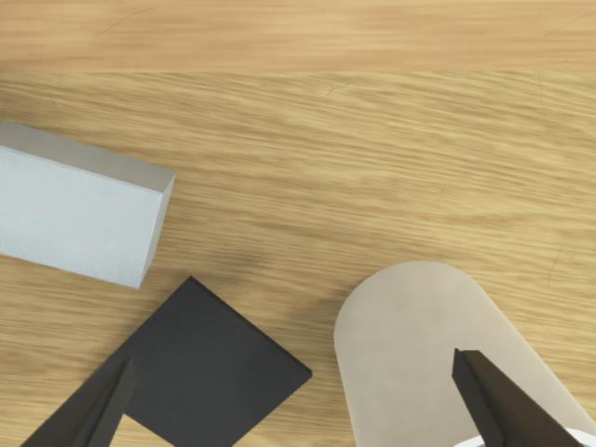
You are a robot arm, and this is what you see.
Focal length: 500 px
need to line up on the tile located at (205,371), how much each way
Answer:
0.038 m left; 0.070 m down.
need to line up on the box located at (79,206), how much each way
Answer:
0.070 m left; 0.015 m up.
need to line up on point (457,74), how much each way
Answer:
0.062 m right; 0.054 m up.
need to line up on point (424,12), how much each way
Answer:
0.047 m right; 0.075 m up.
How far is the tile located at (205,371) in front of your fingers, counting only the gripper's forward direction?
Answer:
0.094 m.
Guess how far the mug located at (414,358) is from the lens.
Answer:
0.157 m.
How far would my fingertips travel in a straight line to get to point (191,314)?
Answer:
0.111 m.
